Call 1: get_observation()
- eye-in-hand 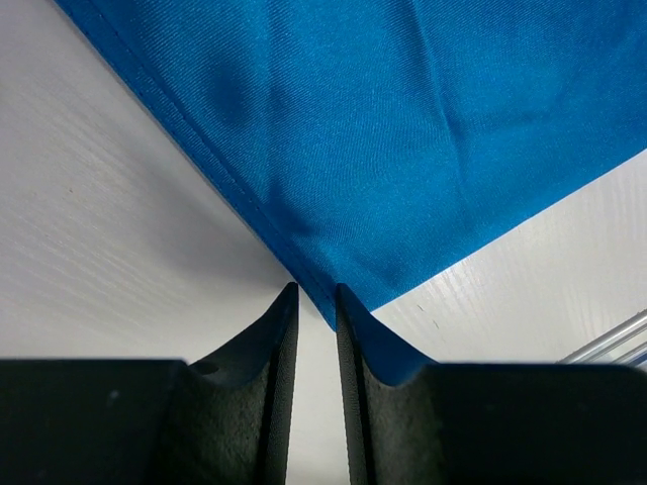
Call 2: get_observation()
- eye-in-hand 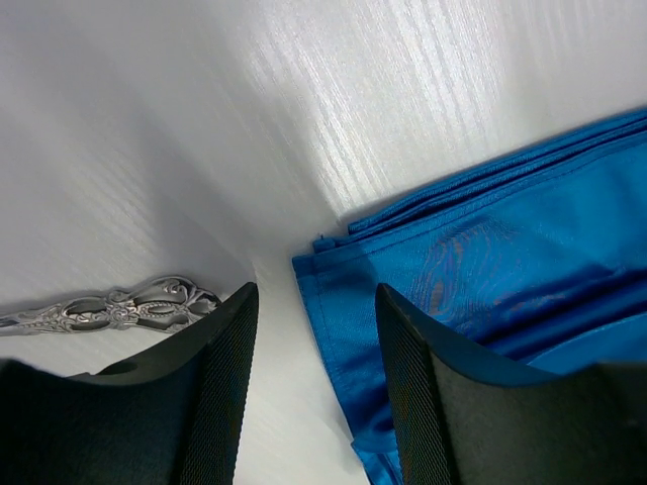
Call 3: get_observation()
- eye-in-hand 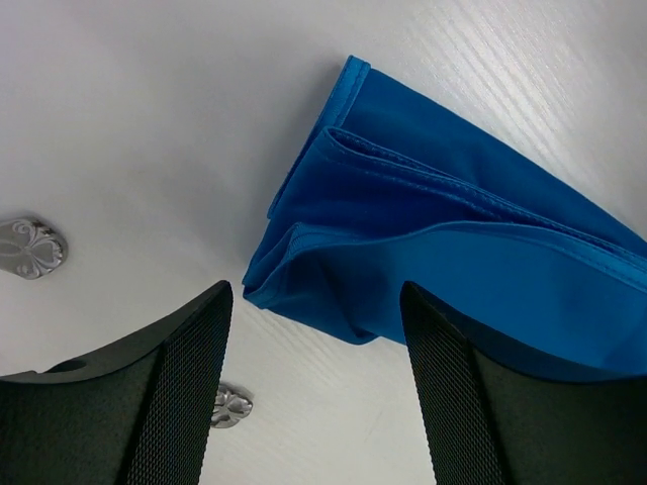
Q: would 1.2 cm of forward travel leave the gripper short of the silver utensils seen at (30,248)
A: yes
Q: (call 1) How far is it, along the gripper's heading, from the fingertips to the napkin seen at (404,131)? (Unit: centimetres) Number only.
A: 2.8
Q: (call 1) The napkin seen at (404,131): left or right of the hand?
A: right
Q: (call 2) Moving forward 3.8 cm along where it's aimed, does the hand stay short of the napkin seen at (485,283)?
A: no
